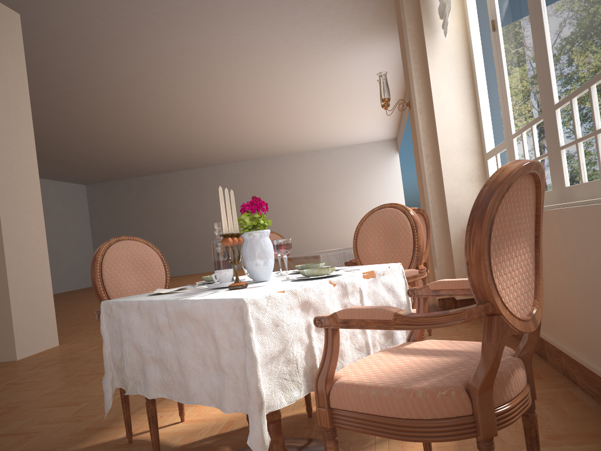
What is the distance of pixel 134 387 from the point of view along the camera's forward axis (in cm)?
170

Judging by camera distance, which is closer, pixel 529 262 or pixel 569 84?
pixel 529 262

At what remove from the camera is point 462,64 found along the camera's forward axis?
438cm

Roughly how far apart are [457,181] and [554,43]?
76.4 inches

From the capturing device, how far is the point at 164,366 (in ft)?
5.22

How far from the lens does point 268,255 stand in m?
1.78

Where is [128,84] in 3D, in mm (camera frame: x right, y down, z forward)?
(-3137, -2684, 9509)

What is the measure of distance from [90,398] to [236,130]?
11.7 metres

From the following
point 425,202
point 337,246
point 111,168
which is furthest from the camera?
point 337,246

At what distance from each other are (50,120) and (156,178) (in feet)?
29.7

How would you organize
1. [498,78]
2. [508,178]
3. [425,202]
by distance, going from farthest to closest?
[425,202], [498,78], [508,178]

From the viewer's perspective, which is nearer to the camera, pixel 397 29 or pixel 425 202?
pixel 425 202

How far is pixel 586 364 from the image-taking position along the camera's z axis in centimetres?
214

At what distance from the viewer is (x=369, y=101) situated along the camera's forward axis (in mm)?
13007

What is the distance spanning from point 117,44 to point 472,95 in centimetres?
556

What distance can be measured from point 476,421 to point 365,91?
11.5 meters

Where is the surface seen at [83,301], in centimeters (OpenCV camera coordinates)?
(-507, 163, 1216)

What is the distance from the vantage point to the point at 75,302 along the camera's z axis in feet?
39.7

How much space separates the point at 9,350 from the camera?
497 cm

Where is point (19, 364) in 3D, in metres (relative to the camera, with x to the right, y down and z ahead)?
(-2.56, 1.20, 4.73)

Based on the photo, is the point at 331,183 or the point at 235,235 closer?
the point at 235,235

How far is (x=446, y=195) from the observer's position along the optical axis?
441 cm

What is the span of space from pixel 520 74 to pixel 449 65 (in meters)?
1.37
